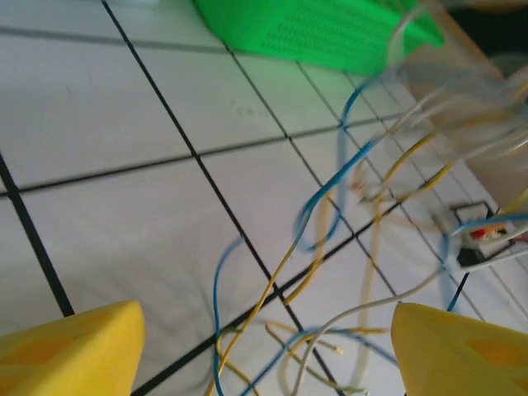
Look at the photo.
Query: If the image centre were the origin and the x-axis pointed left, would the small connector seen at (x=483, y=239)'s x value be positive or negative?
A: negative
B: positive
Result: A: negative
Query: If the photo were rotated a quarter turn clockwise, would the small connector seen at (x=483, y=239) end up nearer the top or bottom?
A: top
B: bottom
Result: B: bottom
